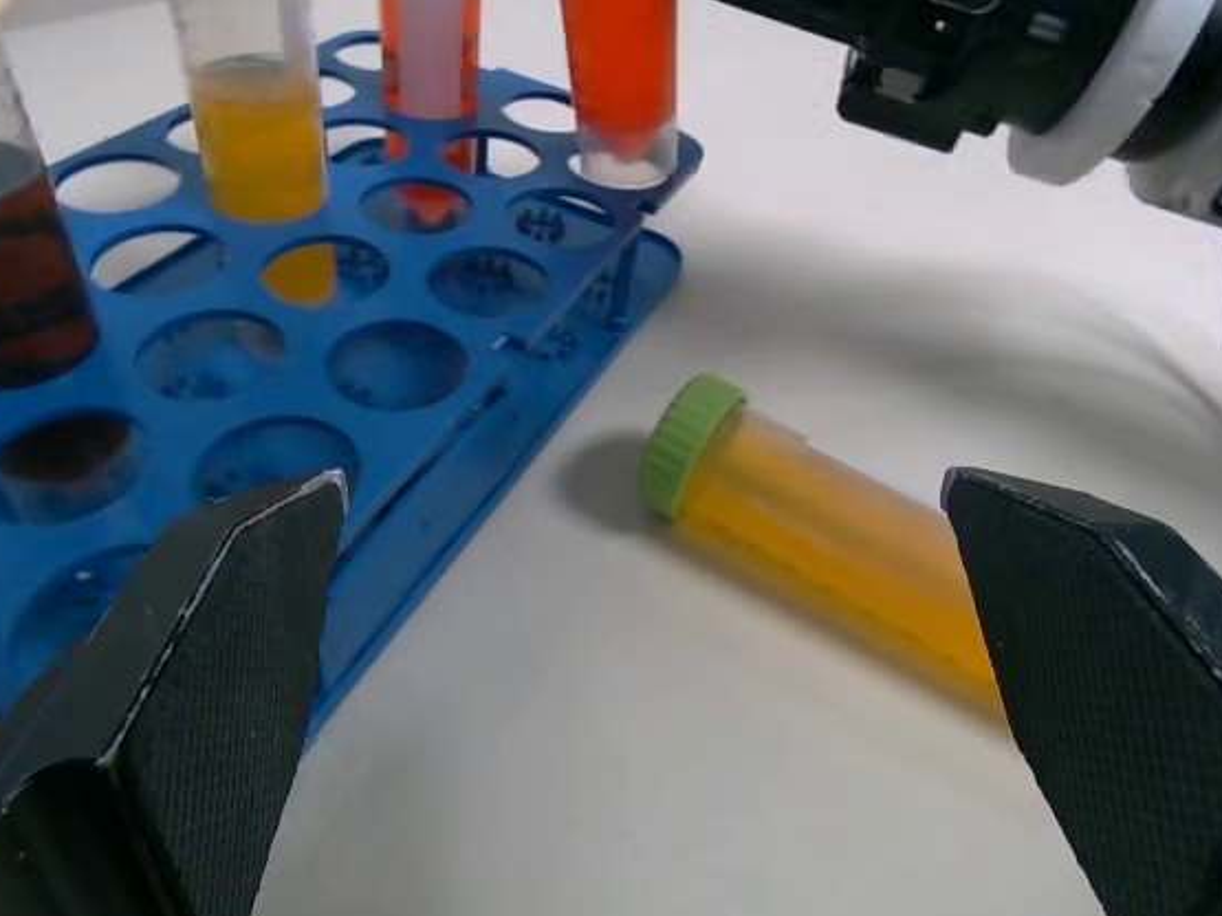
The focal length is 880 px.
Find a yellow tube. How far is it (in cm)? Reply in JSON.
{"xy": [837, 547], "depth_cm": 18.6}
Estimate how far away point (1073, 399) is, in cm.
25.7
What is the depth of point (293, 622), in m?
0.085
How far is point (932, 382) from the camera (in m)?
0.256
